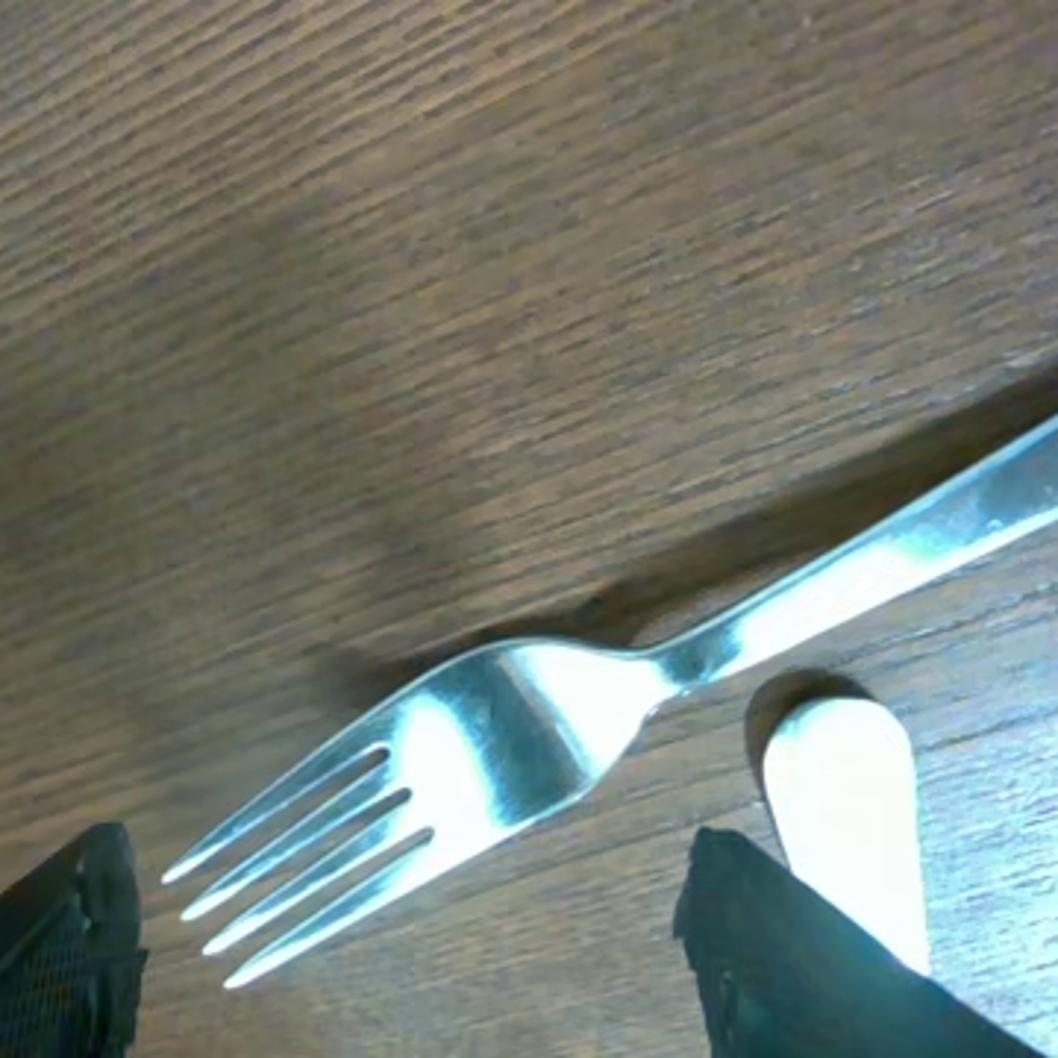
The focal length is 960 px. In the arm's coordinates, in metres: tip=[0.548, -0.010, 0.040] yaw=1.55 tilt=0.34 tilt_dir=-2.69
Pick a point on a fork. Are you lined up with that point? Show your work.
Fork: at (489, 745)
Going straight down, the gripper lands at: (451, 733)
Gap right in the image ≈ 0.005 m
Gap up in the image ≈ -0.002 m
Image right, in the arm's axes = (cos(yaw), sin(yaw)) = (cos(1.55), sin(1.55)) = (0.021, 1.000)
Image up, in the arm's axes = (-sin(yaw), cos(yaw)) = (-1.000, 0.021)
Move = gap right × image right + gap up × image up = 0.005 × (0.021, 1.000) + (-0.002) × (-1.000, 0.021) = (0.002, 0.005) m
Target = tip + move = (0.548, -0.010) + (0.002, 0.005) = (0.550, -0.005) m
Length of the move = √(0.002² + 0.005²) = 0.005 m
Lined up (within 0.02 m)? 0.005 < 0.02, so yes
